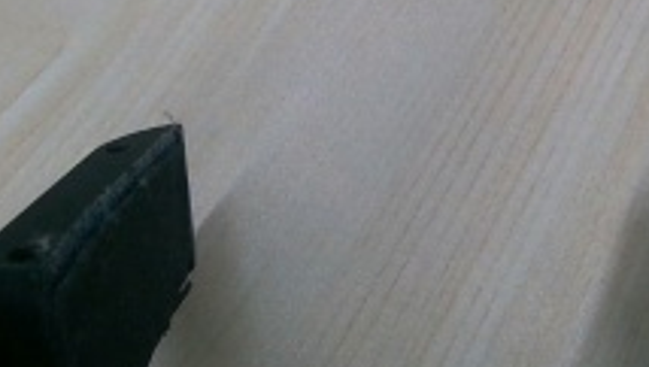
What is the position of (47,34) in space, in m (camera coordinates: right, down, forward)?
(-0.051, -0.028, 0.127)

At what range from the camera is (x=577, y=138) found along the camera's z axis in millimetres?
108

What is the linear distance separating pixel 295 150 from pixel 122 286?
45mm

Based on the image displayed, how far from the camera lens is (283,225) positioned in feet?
0.353

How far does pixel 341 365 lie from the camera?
9.9 centimetres

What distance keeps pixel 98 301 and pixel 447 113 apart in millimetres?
65

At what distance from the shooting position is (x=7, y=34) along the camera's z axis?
12.8 cm

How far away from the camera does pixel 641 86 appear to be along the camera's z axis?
111 mm

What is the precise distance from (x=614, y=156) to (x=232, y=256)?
6.5 cm

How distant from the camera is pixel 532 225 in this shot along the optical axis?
0.103 metres

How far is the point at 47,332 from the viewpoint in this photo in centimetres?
6.4

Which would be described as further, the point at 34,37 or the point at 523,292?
the point at 34,37

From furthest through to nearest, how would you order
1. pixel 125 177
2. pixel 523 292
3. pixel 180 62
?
1. pixel 180 62
2. pixel 523 292
3. pixel 125 177

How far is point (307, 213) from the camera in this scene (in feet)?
0.355

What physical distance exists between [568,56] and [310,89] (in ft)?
0.155

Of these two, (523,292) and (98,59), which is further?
(98,59)

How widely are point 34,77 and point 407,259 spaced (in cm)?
7.5

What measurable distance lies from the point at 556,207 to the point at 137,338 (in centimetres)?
6.5

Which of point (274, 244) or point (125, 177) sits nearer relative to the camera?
point (125, 177)

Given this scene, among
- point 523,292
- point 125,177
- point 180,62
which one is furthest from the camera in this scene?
point 180,62

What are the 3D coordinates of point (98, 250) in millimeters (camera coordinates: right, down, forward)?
(-22, 6, 70)

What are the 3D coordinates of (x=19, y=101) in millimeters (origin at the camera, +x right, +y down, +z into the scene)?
(-53, -15, 121)

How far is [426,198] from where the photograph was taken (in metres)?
0.107
